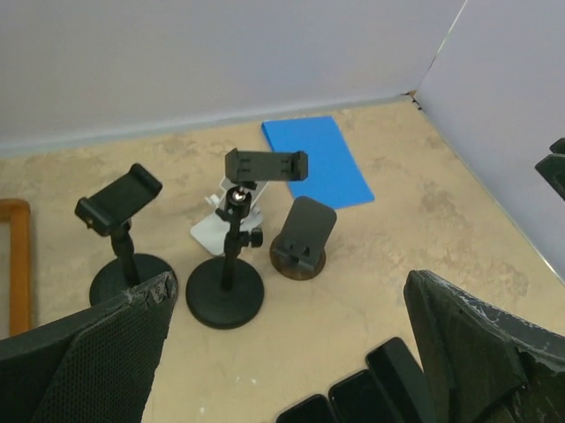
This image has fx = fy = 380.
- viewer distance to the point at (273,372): 52 centimetres
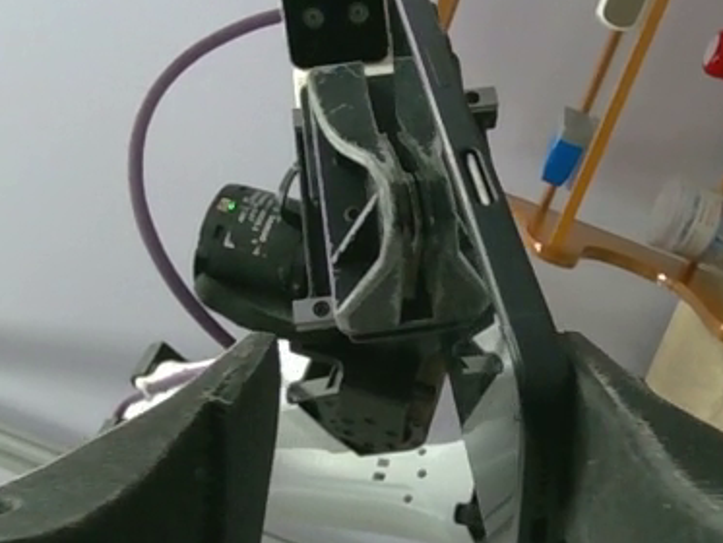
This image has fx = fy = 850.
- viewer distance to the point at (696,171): 74 centimetres
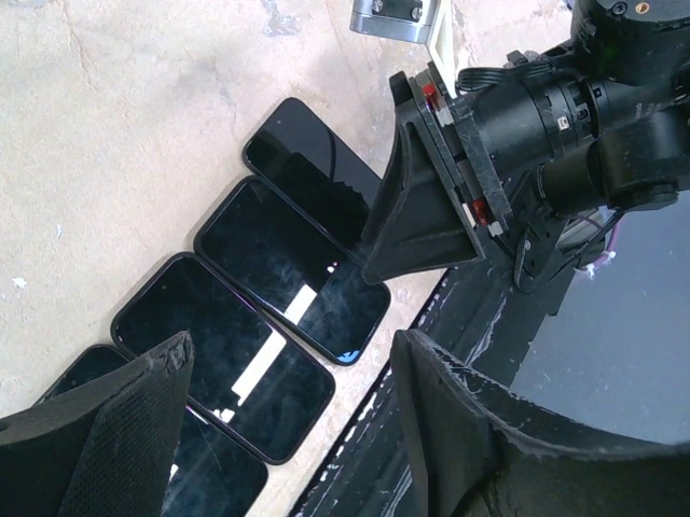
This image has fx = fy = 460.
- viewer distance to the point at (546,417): 8 centimetres
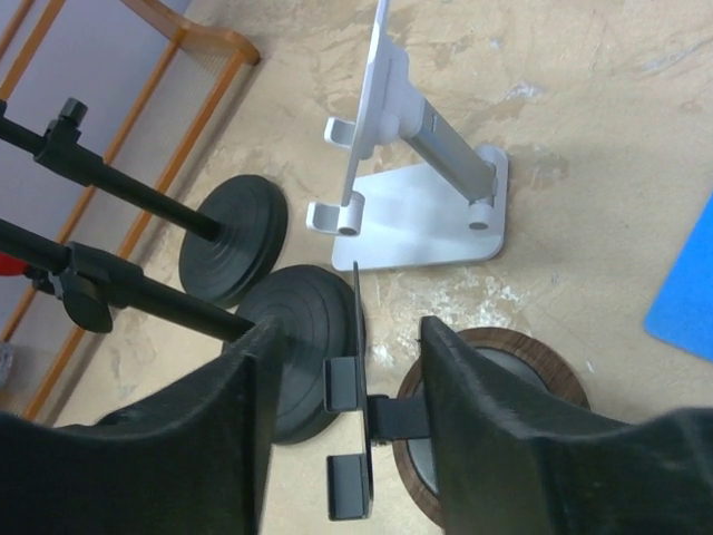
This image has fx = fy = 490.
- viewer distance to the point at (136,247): 48 centimetres
